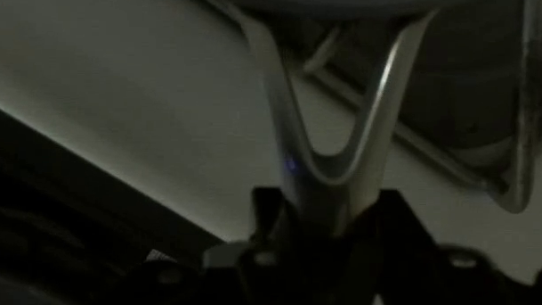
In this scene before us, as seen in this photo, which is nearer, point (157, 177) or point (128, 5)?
point (128, 5)

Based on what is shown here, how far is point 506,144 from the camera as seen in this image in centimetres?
28.7

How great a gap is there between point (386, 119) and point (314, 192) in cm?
2.6

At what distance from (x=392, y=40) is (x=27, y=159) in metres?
0.36

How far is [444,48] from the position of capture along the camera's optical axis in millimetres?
265

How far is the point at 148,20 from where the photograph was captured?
0.771ft

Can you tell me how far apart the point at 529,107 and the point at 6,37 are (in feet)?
0.61

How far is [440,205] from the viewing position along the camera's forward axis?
11.27 inches

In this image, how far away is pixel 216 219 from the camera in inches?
10.51

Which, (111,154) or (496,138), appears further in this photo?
(496,138)

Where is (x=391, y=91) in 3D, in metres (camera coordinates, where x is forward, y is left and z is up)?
(0.165, -0.029, 0.015)

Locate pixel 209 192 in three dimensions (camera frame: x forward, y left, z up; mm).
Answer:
(263, 25, -16)

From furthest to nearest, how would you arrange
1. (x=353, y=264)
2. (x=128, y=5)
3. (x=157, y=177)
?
(x=157, y=177), (x=128, y=5), (x=353, y=264)

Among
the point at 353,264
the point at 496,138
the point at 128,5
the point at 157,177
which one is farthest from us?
the point at 496,138

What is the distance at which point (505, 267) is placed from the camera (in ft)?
0.99

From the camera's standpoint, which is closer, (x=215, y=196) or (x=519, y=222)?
(x=215, y=196)

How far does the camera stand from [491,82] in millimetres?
275

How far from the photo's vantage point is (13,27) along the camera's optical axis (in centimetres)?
22.7

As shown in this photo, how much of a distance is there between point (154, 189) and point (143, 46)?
0.187 ft

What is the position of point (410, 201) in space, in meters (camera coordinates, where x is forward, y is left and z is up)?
(0.284, -0.059, -0.021)

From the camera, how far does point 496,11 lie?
0.852 ft

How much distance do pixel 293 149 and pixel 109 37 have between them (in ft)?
0.35

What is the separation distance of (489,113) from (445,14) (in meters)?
0.05
